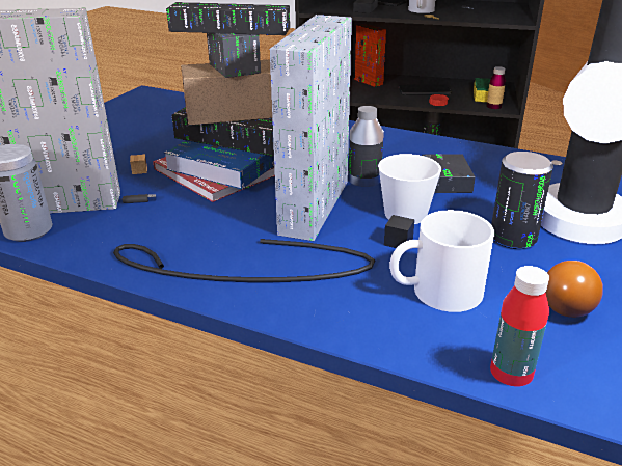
Compute the depth of the box at [311, 122] in camera coordinates. Give it in centimeters.
Approximately 78.5 centimetres.
Camera distance of the spot at pixel [120, 158], in centimeters?
Approximately 111.7 centimetres.
Compare the depth of the spot at pixel [457, 259] and the spot at pixel [468, 202]. Which is farther?
The spot at pixel [468, 202].
How far into the scene is the spot at pixel [167, 141], counting from the camera, in centimeters?
Approximately 118.0 centimetres.
Give the depth of the spot at pixel [11, 218] relative to the camera. Give it in centimeters.
Approximately 85.6 centimetres.
